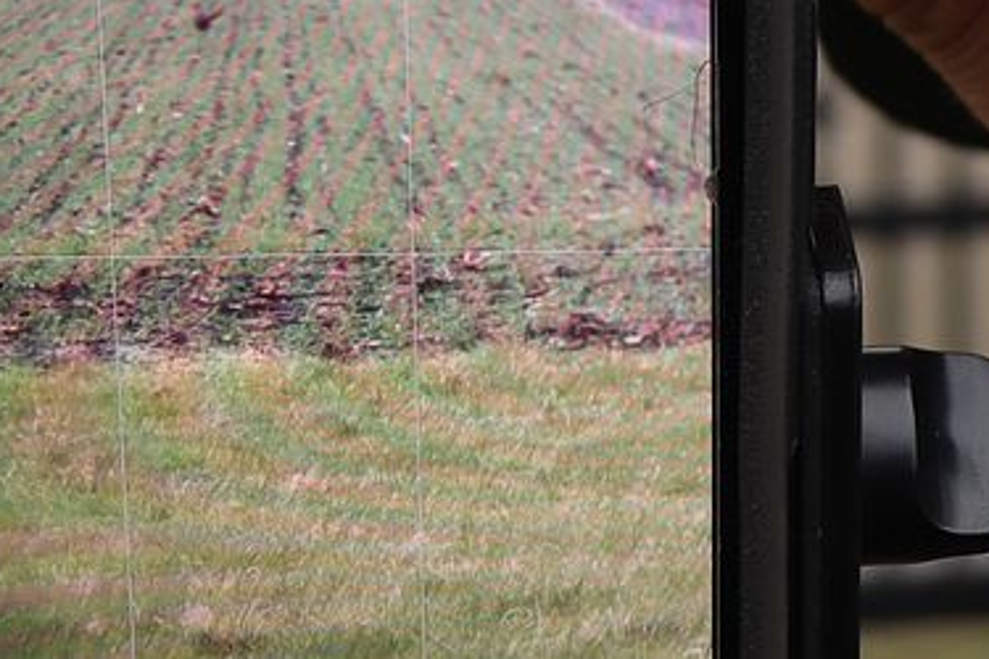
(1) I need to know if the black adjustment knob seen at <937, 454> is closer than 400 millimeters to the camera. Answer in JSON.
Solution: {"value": true}
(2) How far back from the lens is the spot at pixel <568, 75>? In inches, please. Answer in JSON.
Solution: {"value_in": 11.3}
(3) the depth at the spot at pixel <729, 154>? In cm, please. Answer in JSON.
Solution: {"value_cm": 28.7}
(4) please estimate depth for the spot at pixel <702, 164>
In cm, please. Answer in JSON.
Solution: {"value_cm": 28.9}
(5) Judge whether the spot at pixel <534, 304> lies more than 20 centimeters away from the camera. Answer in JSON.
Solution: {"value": true}
